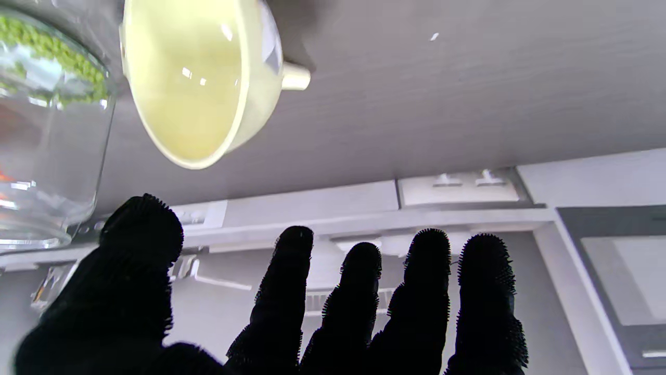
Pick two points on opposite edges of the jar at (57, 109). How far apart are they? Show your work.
Real size ≈ 15.0 cm
Edge pixels: (57, 30), (57, 246)
Size in the image = 246 - 30 = 216 px
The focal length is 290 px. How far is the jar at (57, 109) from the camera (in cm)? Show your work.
Depth = focal length × real size / size in the image = 290 × 15.0 / 216 = 20.1 cm
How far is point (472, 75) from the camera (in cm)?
25.9
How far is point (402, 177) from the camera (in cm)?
48.8
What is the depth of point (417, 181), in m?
0.479
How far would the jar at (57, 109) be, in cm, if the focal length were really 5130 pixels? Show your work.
Depth = focal length × real size / size in the image = 5130 × 15.0 / 216 = 356.2 cm
